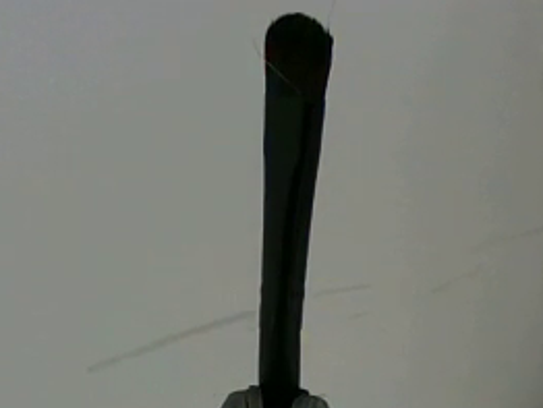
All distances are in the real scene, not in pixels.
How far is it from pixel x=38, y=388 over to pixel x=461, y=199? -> Roughly 0.278 m.
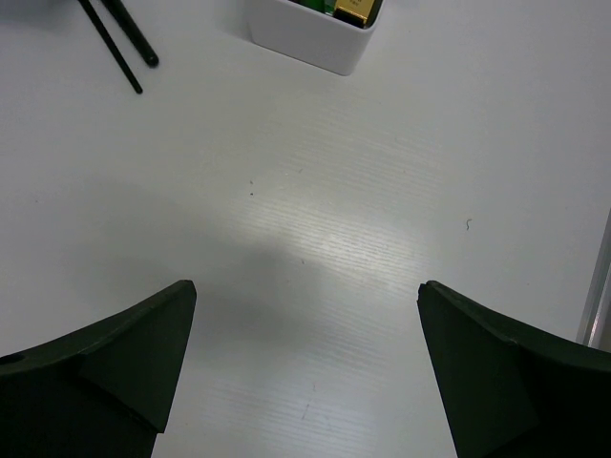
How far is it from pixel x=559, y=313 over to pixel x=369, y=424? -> Roughly 0.195 m.
